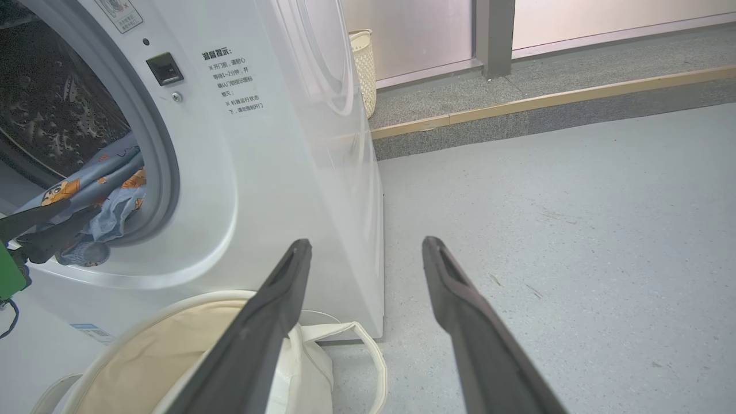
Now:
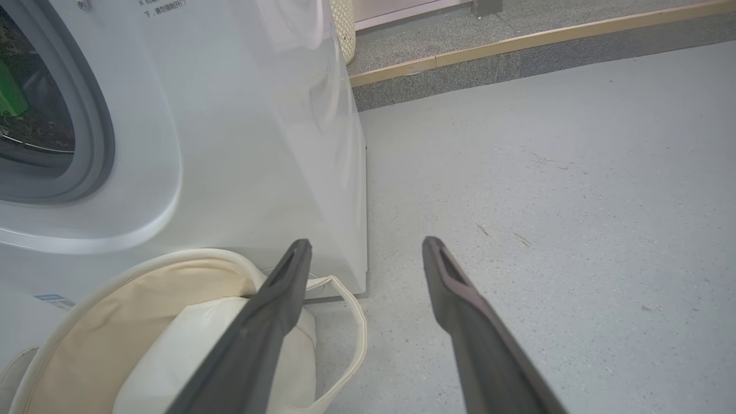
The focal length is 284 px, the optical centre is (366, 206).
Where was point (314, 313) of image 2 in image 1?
[332, 354]
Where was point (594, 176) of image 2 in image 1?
[602, 231]
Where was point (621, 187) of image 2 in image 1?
[629, 242]
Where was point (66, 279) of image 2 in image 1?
[106, 310]
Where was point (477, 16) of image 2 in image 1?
[487, 78]
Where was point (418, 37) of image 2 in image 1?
[433, 96]
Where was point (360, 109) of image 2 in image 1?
[378, 159]
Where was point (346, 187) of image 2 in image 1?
[368, 236]
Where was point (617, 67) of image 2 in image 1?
[621, 126]
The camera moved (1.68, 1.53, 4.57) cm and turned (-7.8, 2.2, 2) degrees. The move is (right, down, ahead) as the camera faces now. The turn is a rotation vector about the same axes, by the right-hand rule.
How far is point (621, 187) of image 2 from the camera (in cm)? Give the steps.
In image 1: (629, 242)
Lens distortion: too large to triangulate
Depth by eye ≈ 53.2 cm
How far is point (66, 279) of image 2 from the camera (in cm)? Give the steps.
In image 1: (106, 310)
Lens distortion: too large to triangulate
Depth by eye ≈ 43.1 cm
